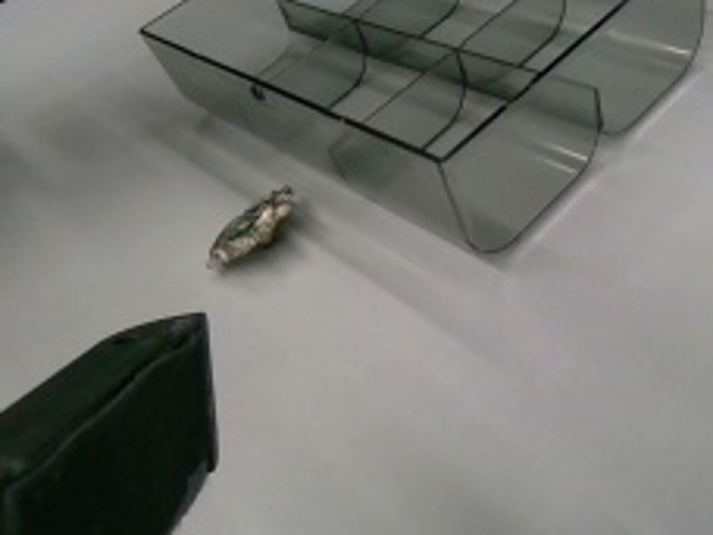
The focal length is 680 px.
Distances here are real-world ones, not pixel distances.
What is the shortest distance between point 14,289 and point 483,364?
0.645ft

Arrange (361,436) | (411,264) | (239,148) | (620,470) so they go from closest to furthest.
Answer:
(620,470)
(361,436)
(411,264)
(239,148)

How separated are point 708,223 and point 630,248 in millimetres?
23

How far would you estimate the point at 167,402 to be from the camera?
0.240 feet

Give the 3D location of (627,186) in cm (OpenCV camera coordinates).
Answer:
(8.4, -2.6, 20.2)

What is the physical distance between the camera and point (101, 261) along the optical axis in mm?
278

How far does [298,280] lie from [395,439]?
73 mm

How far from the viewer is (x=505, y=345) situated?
0.18 meters

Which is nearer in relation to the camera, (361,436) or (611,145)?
(361,436)

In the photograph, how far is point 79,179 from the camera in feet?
1.08

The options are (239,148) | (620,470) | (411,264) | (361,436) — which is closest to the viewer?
(620,470)

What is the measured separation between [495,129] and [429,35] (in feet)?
0.47

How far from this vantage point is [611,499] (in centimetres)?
14.3

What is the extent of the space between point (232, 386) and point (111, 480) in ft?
0.48

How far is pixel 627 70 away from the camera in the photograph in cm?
20.1

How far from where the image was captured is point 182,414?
76 mm

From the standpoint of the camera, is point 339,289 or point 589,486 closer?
point 589,486

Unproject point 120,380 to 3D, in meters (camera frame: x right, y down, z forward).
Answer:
(-0.022, 0.011, 0.068)

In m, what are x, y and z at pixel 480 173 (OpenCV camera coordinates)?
(0.033, -0.025, 0.178)

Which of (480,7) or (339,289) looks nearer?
(339,289)

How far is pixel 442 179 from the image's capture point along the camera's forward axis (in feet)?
0.57

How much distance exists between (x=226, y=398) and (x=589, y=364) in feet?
0.35

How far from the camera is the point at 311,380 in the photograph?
199mm
